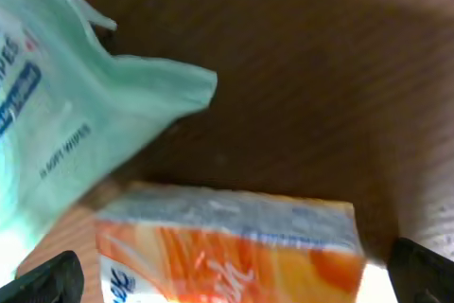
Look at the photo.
Please give the three-axis offset from the jaws to the orange box at 213,247.
Left 4 mm / up 19 mm / back 11 mm.
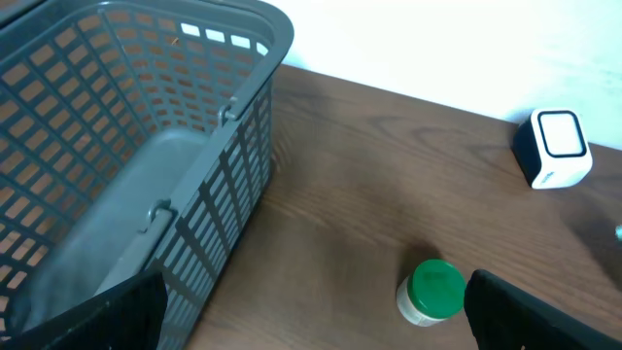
Please give the three-axis offset from the jaws to the green-lidded jar at 431,291.
Right 139 mm / down 215 mm / forward 204 mm.
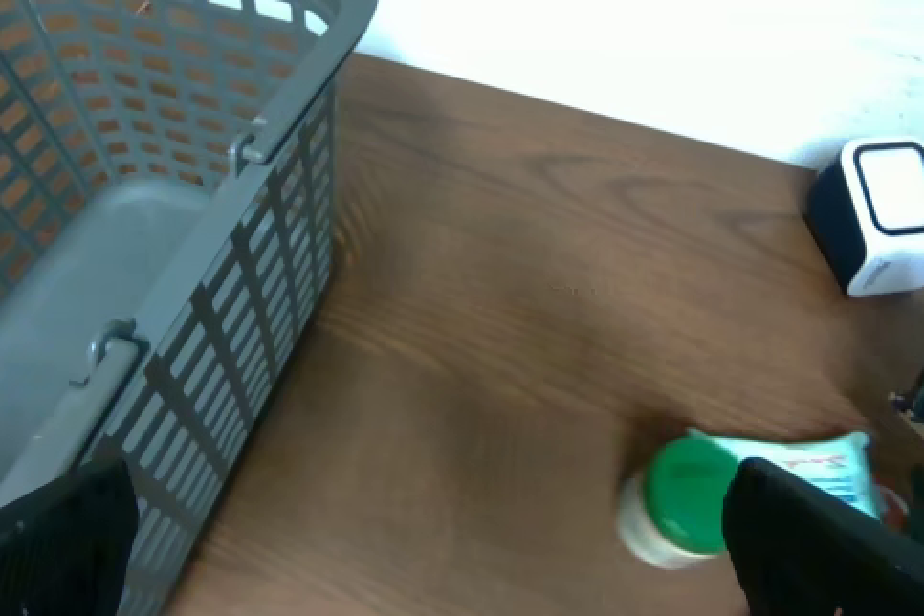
Please give the three-axis offset from the jaws to the large grey basket at 251,157.
Left 71 mm / up 3 mm / forward 176 mm.
